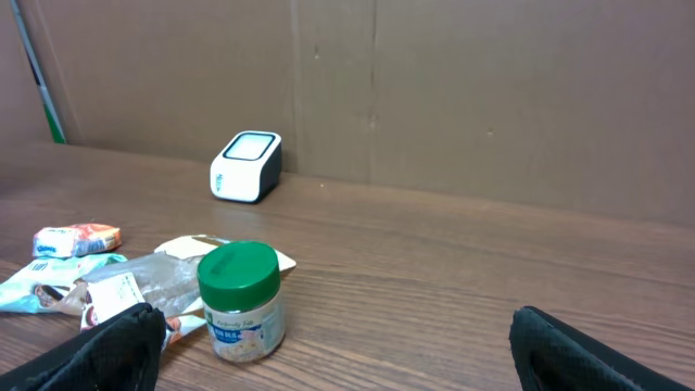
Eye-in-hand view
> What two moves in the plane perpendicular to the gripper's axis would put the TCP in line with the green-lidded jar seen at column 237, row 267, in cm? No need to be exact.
The gripper should go 9 centimeters to the left and 10 centimeters down.
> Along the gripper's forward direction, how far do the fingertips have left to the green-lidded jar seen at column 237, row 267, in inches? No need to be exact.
Around 6 inches forward.
